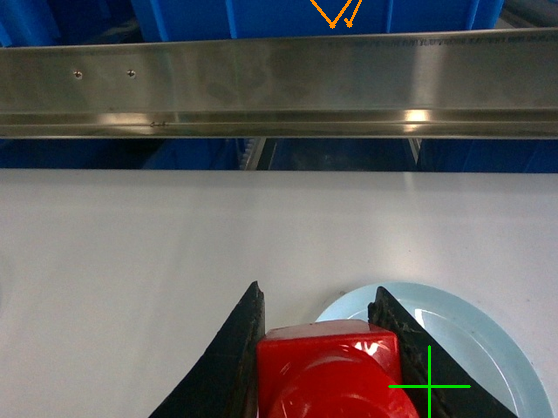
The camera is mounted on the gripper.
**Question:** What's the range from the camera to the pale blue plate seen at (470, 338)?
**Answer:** 292 millimetres

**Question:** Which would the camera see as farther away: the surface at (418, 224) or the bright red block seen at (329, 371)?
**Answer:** the surface at (418, 224)

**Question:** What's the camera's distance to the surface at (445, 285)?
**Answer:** 333 millimetres

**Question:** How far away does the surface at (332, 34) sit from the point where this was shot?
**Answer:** 295 millimetres

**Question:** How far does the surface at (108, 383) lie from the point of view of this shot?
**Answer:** 296 millimetres

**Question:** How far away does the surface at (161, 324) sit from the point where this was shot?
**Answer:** 328 millimetres

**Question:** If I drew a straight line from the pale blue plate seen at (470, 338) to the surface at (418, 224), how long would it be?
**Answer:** 132 millimetres

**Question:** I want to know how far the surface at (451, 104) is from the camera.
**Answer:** 327 millimetres

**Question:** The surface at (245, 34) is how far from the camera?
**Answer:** 306 millimetres

